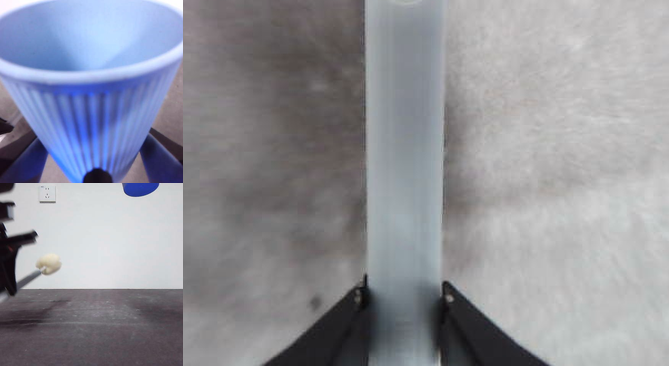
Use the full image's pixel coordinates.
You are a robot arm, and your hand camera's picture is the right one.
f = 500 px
Can you tell me which is farther away, point (646, 243) or the cup brush near (404, 151)?
Answer: point (646, 243)
depth of point (636, 256)
(Unit: centimetres) A rough figure will do. Spell it out.
Answer: twenty-two centimetres
If I'm looking through this camera, how far away is point (663, 99) (centimetres)? A rough figure will do. Spell it out.
Answer: twenty-four centimetres
Depth to point (202, 53), please. (Unit: centimetres) A rough figure will do. Spell it out.
Answer: twenty centimetres
How far is point (552, 331) from me, looking through this camera (centimetres)? A rough figure will do. Spell it out.
Answer: twenty centimetres
Work out how far point (501, 89) is from the camera's viewpoint. (Unit: centimetres) A rough figure will do. Spell it out.
Answer: twenty-two centimetres
Please compute the straight-line distance between the cup brush near (404, 151) and point (646, 243). (Unit: centimetres) A rough figure will do. Spell it out.
Answer: fifteen centimetres
What distance is point (602, 184) from the camera at (centimetres)? A rough figure will do. Spell it out.
Answer: twenty-two centimetres
